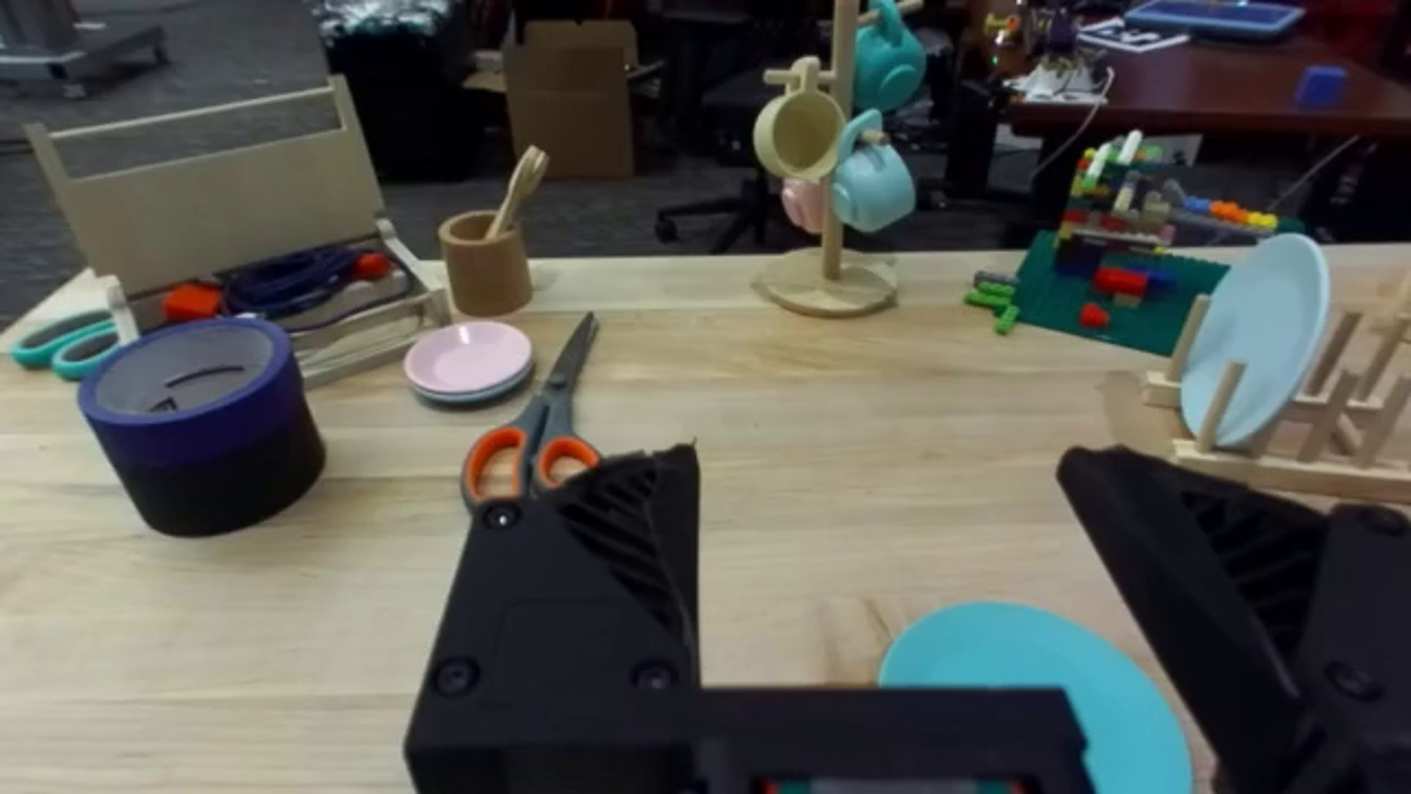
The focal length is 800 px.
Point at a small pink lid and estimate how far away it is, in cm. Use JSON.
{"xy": [472, 356], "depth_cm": 52.5}
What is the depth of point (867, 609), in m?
0.367
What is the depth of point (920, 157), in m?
2.817
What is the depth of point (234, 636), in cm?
36.1
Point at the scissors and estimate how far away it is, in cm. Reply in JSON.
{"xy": [541, 440], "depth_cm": 45.5}
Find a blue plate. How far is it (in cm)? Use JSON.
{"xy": [986, 642], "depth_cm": 34.5}
